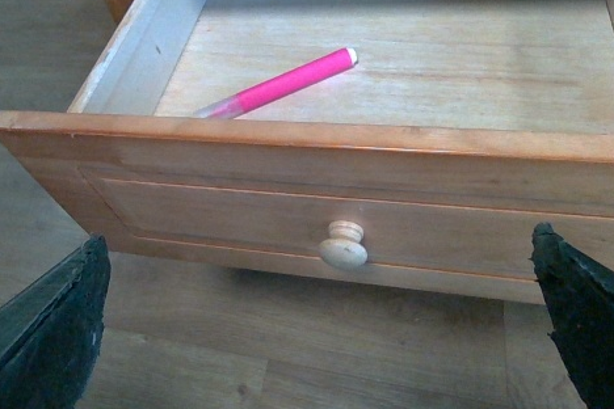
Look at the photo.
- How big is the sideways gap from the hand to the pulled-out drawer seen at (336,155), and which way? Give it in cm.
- right 2.0 cm
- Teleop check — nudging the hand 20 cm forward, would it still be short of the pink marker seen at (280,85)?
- yep
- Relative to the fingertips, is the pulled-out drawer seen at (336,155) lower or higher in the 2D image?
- higher
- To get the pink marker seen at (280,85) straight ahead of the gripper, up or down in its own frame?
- down
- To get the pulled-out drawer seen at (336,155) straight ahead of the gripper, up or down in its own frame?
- down
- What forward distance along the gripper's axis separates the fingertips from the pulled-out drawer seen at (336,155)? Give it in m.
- about 0.113 m
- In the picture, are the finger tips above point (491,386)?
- yep
